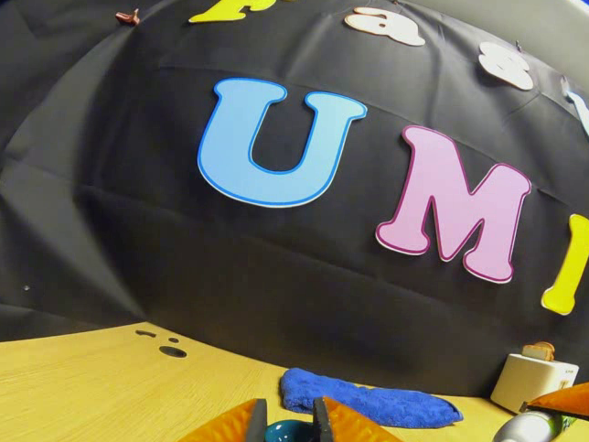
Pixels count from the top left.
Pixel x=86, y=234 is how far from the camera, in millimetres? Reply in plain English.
The depth of pixel x=86, y=234 is 567 millimetres.
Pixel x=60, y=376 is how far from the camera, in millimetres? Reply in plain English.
The depth of pixel x=60, y=376 is 223 millimetres.
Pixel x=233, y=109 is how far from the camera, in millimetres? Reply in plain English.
The depth of pixel x=233, y=109 is 620 millimetres.
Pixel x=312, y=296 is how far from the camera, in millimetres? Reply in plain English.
The depth of pixel x=312, y=296 is 579 millimetres.
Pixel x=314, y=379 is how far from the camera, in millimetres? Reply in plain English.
The depth of pixel x=314, y=379 is 480 millimetres.
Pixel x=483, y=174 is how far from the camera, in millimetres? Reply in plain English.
The depth of pixel x=483, y=174 is 588 millimetres.
